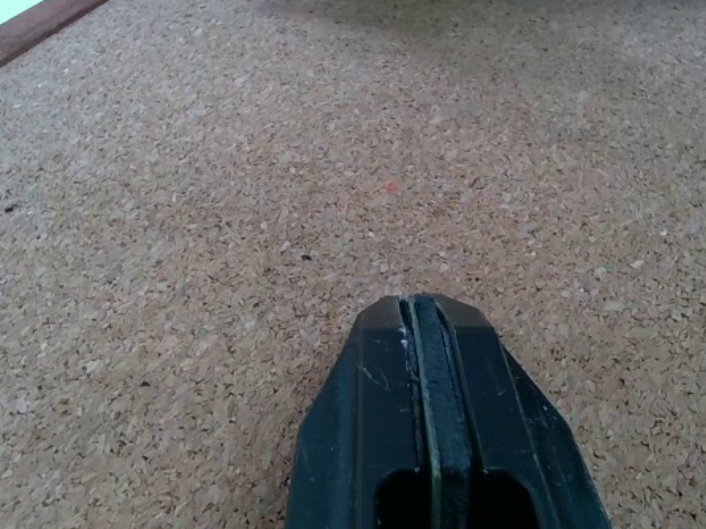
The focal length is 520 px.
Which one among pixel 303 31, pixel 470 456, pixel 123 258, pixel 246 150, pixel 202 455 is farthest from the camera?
pixel 303 31

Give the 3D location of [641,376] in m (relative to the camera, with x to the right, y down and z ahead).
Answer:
(0.055, 0.021, 0.096)

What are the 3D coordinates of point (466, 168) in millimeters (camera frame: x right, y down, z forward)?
(29, -24, 131)

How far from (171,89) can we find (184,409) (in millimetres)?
104

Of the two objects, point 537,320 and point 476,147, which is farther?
point 476,147

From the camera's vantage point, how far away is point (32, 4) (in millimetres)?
206

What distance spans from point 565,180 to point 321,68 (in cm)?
8.1

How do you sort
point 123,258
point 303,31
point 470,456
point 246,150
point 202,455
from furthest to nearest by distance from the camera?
point 303,31 > point 246,150 > point 123,258 > point 202,455 > point 470,456

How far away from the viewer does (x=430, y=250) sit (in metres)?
0.116

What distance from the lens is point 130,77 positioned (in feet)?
0.536

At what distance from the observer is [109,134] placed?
14.7cm

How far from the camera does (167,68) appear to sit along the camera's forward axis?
0.542 feet

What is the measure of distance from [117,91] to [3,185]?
0.044m

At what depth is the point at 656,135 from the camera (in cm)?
13.6

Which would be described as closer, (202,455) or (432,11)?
(202,455)

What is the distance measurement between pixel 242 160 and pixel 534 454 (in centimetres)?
10.6

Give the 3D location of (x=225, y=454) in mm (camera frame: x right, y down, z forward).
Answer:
(-23, 34, 92)

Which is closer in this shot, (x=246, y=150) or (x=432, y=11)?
(x=246, y=150)

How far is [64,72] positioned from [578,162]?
0.518 ft

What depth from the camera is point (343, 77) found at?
157mm

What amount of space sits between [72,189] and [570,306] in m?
0.124

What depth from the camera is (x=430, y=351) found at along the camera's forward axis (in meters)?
0.077

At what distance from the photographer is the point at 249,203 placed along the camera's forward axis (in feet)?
0.421
